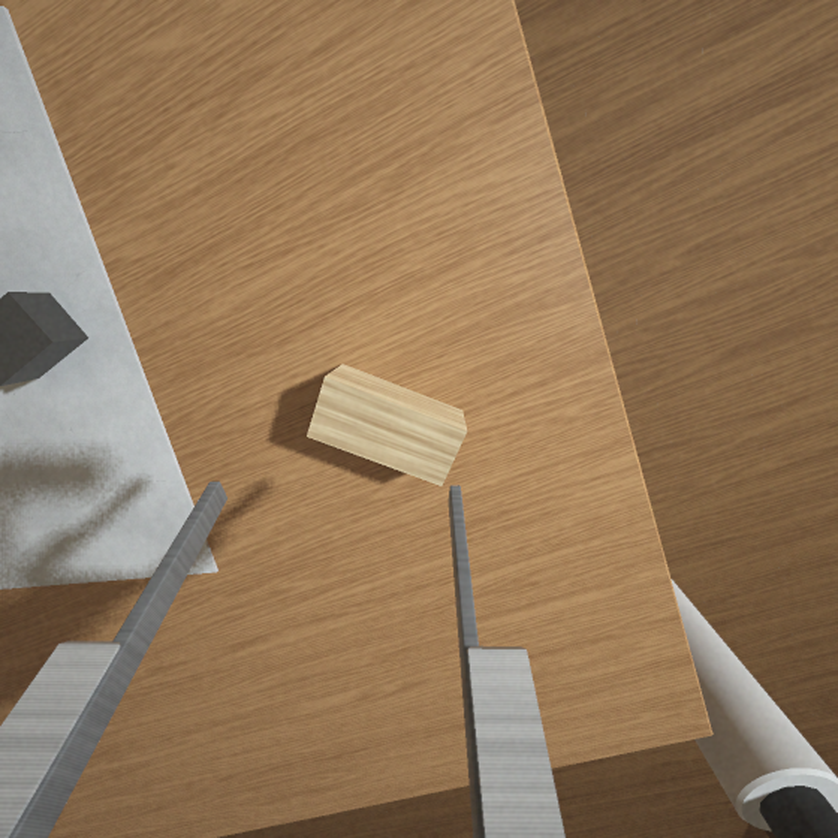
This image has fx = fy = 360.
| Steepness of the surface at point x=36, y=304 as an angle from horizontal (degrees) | 90 |
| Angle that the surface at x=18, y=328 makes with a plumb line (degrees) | 90 |
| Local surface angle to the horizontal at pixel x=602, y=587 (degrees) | 0 |
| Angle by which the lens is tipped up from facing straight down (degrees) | 19 |
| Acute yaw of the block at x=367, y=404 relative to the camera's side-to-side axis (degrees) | 21 |
